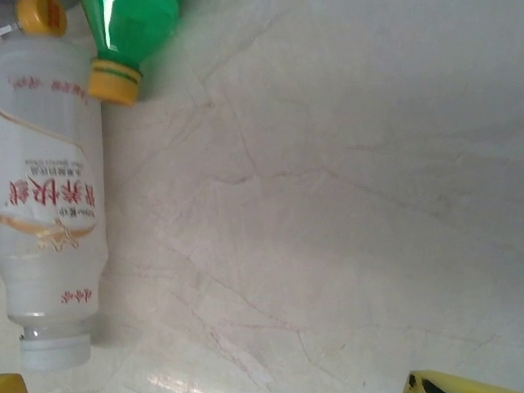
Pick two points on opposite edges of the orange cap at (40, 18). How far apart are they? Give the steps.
Actual span ≈ 3.1 cm
Edge pixels: (18, 18), (66, 18)
Apparent span = 66 − 18 = 48 px
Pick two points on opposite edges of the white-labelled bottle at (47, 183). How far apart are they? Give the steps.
Actual span ≈ 19.3 cm
Edge pixels: (44, 39), (53, 369)
Apparent span = √((53 − 44)² + (369 − 39)²) = 330 px
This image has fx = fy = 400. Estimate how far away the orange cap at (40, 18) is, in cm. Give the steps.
Distance = focal length × actual span / apparent span = 400 × 3.1 / 48 = 25.8 cm
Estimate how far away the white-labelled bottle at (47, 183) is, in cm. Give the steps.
Distance = focal length × actual span / apparent span = 400 × 19.3 / 330 = 23.4 cm
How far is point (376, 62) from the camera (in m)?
0.199
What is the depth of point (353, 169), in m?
0.200
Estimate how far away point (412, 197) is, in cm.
18.6
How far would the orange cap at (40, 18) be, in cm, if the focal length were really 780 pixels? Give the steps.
Distance = focal length × actual span / apparent span = 780 × 3.1 / 48 = 50.4 cm
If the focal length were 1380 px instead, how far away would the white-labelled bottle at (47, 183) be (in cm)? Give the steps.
Distance = focal length × actual span / apparent span = 1380 × 19.3 / 330 = 80.7 cm
